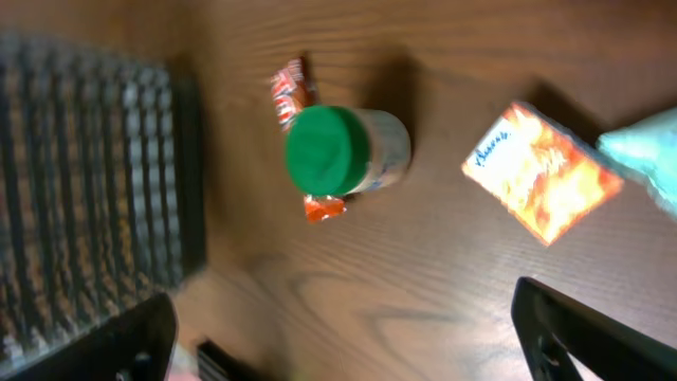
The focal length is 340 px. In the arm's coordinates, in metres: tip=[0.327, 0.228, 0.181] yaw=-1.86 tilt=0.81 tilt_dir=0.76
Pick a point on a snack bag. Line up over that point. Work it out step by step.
Snack bag: pixel (536, 168)
Spot straight below the gripper: (522, 228)
Gap right in the image ≈ 0.015 m
Gap up in the image ≈ 0.041 m
Image right, in the arm's axes = (cos(yaw), sin(yaw)) = (cos(-1.86), sin(-1.86)) = (-0.285, -0.958)
Image up, in the arm's axes = (-sin(yaw), cos(yaw)) = (0.958, -0.285)
Move = gap right × image right + gap up × image up = 0.015 × (-0.285, -0.958) + 0.041 × (0.958, -0.285) = (0.035, -0.026) m
Goal = tip + move = (0.327, 0.228) + (0.035, -0.026) = (0.362, 0.202) m
Distance to move = √(0.035² + (-0.026)²) = 0.044 m
Lined up before moving (within 0.02 m)? 0.044 ≥ 0.02, so no
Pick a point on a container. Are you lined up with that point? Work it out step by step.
Container: pixel (349, 146)
Spot straight below the gripper: (522, 228)
Gap right in the image ≈ -0.085 m
Gap up in the image ≈ 0.055 m
Image right, in the arm's axes = (cos(yaw), sin(yaw)) = (cos(-1.86), sin(-1.86)) = (-0.285, -0.958)
Image up, in the arm's axes = (-sin(yaw), cos(yaw)) = (0.958, -0.285)
Move = gap right × image right + gap up × image up = -0.085 × (-0.285, -0.958) + 0.055 × (0.958, -0.285) = (0.077, 0.066) m
Goal = tip + move = (0.327, 0.228) + (0.077, 0.066) = (0.404, 0.294) m
Distance to move = √(0.077² + 0.066²) = 0.101 m
Lined up (within 0.02 m)? 0.101 ≥ 0.02, so no
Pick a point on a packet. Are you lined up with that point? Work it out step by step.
Packet: pixel (640, 146)
Spot straight below the gripper: (522, 228)
Gap right in the image ≈ 0.060 m
Gap up in the image ≈ 0.052 m
Image right, in the arm's axes = (cos(yaw), sin(yaw)) = (cos(-1.86), sin(-1.86)) = (-0.285, -0.958)
Image up, in the arm's axes = (-sin(yaw), cos(yaw)) = (0.958, -0.285)
Move = gap right × image right + gap up × image up = 0.060 × (-0.285, -0.958) + 0.052 × (0.958, -0.285) = (0.033, -0.072) m
Goal = tip + move = (0.327, 0.228) + (0.033, -0.072) = (0.360, 0.156) m
Distance to move = √(0.033² + (-0.072)²) = 0.079 m
Lined up (within 0.02 m)? 0.079 ≥ 0.02, so no
